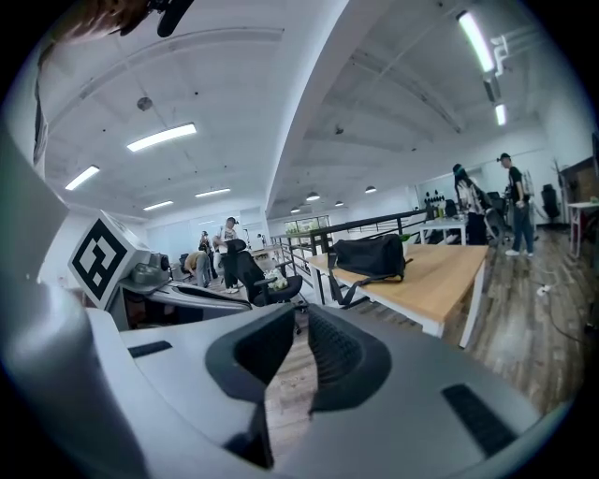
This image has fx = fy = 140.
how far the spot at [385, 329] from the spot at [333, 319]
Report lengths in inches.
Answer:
1.3 inches.
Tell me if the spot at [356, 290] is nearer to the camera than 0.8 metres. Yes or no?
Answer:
Yes.
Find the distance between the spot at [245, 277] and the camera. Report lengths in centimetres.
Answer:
152.6 centimetres.
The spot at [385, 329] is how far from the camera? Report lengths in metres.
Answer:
0.061 metres.
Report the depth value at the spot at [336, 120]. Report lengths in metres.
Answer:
2.850 metres.
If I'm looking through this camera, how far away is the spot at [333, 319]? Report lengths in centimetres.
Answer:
8.2 centimetres.
